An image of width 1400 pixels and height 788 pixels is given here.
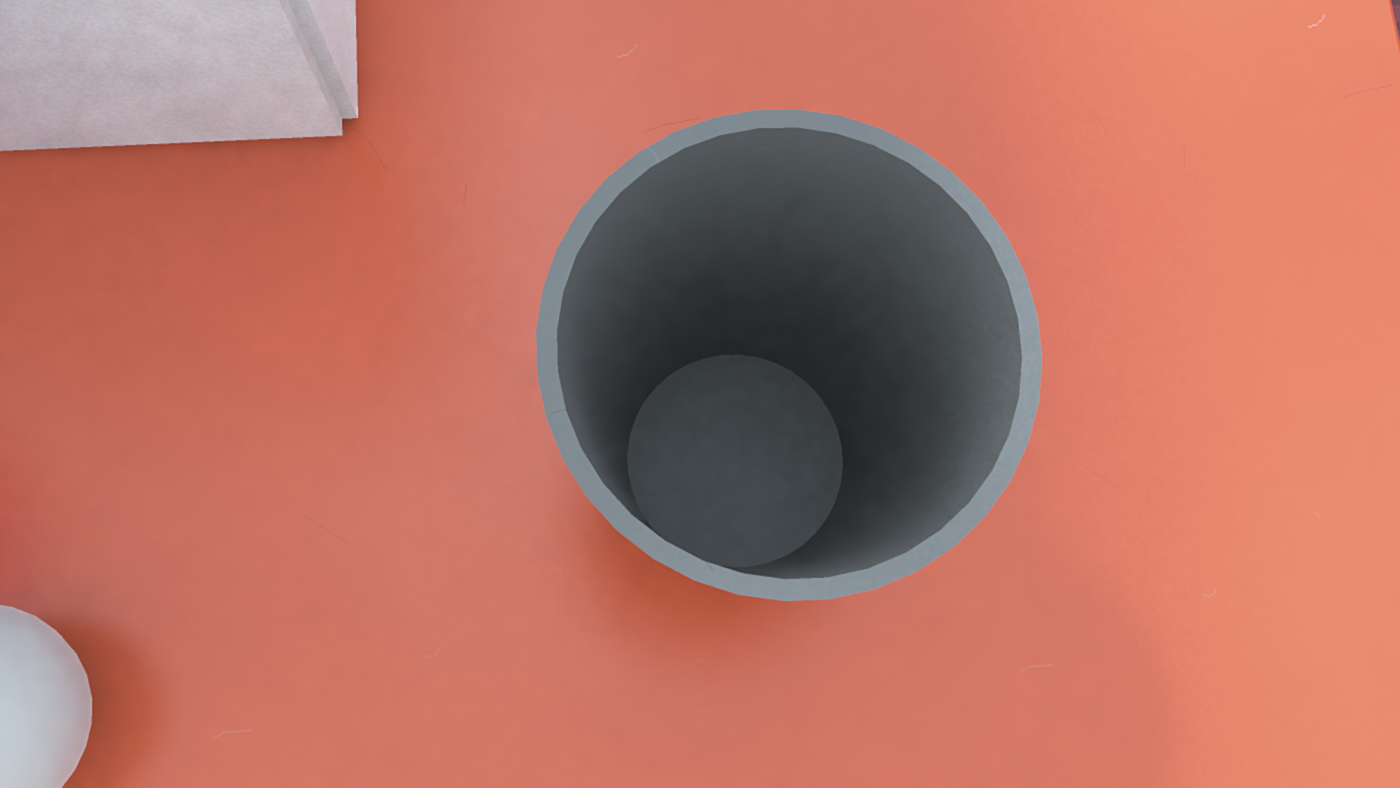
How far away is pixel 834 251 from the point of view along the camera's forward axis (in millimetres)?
236

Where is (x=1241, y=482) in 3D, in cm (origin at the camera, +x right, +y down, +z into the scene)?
(11.9, 1.9, 29.4)

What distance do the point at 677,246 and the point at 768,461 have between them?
2.72 inches

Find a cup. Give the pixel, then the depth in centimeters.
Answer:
(788,354), 28.3 centimeters

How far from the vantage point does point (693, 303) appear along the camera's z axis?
25.8 centimetres

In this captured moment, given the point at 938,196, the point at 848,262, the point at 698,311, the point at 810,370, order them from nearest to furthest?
the point at 938,196, the point at 848,262, the point at 698,311, the point at 810,370

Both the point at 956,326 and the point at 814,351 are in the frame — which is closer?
the point at 956,326

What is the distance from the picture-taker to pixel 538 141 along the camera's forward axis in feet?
0.992

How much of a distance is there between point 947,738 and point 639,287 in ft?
0.385

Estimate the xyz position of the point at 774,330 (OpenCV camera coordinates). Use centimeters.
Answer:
(1.5, -1.3, 27.5)

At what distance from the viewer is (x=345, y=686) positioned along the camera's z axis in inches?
10.74

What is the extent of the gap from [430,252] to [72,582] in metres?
0.100

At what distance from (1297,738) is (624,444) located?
0.154 m

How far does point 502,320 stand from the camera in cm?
29.2

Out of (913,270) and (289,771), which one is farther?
(289,771)

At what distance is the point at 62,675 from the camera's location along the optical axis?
244 mm

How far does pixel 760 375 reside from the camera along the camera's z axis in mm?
289

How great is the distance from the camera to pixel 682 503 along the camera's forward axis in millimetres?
282
